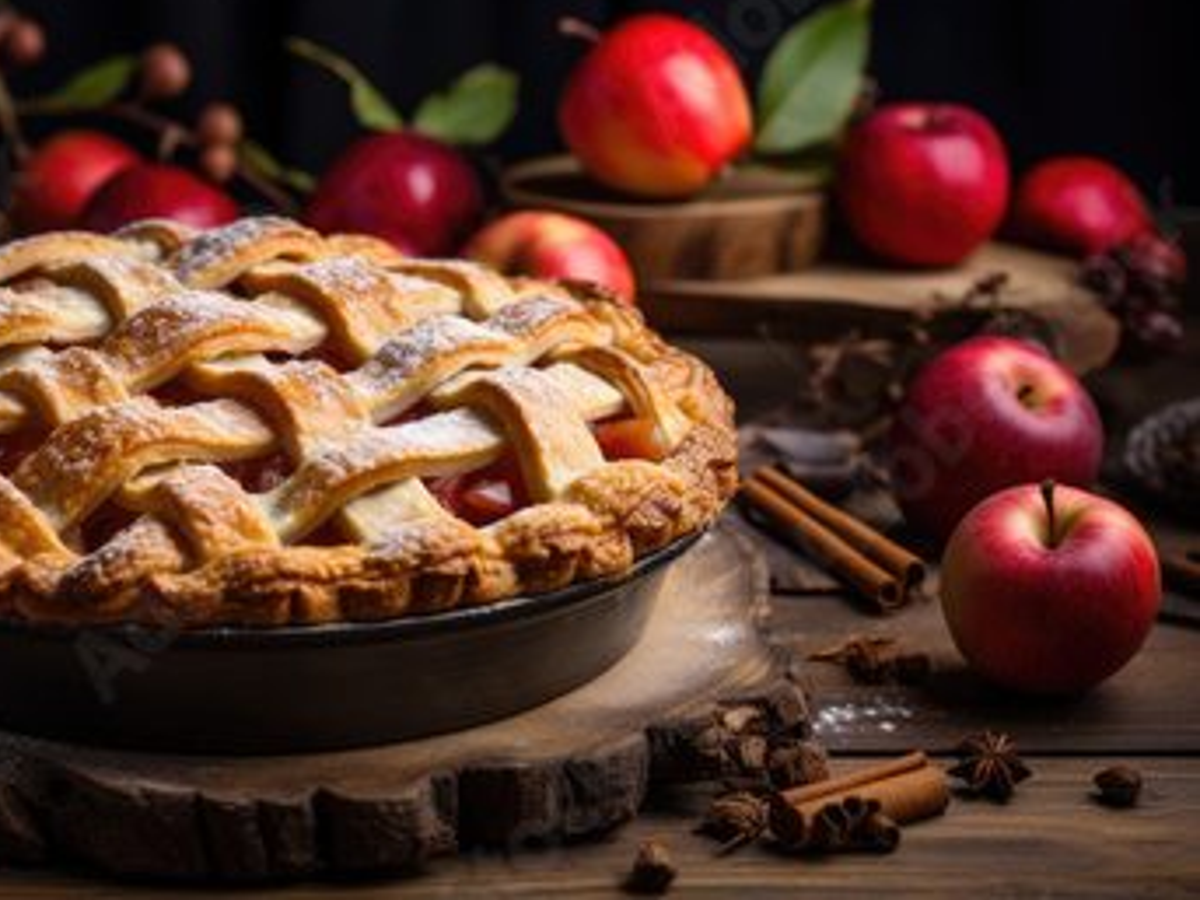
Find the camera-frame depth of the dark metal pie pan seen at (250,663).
751 mm
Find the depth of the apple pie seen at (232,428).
795 mm
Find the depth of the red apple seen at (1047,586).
841 mm
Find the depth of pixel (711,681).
807 mm
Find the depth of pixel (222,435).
789 mm
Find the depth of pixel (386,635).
746 mm
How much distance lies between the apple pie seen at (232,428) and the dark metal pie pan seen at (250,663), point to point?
75 mm
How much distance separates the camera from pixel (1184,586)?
936 mm
